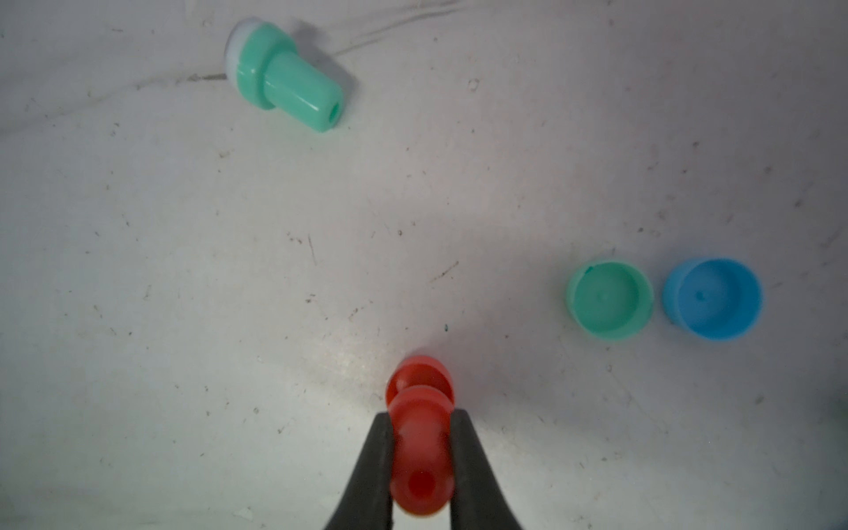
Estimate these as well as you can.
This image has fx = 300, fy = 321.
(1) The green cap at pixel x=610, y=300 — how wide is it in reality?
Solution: Approximately 0.029 m.
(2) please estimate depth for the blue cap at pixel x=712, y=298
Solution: Roughly 0.104 m from the viewpoint.
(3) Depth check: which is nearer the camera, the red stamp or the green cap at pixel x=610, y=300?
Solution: The red stamp, I think.
